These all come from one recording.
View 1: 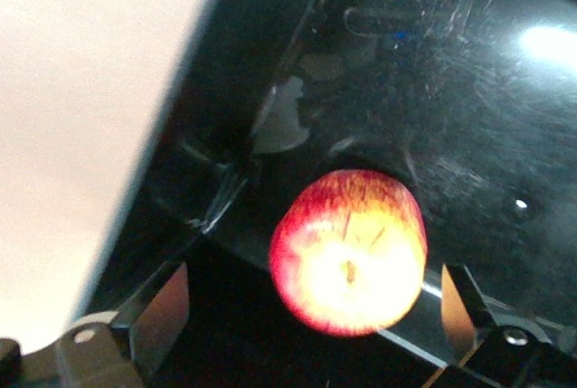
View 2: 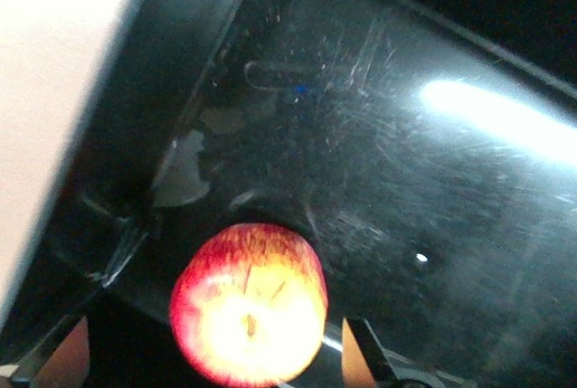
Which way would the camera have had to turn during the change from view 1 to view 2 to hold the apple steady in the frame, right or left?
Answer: Left.
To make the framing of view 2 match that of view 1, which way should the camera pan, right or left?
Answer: Left.
